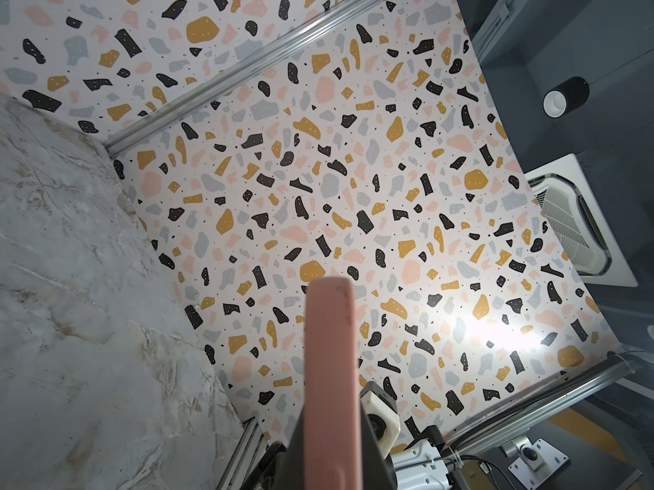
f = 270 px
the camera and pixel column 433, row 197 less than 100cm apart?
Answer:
Yes.
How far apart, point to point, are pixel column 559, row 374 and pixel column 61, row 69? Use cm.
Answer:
Around 125.3cm.
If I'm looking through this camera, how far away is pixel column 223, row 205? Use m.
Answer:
Around 0.719m.
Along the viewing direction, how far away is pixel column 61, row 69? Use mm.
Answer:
Around 504mm.
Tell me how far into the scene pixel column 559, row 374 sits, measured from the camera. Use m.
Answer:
Around 0.703m.
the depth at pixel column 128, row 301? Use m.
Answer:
Around 0.491m.
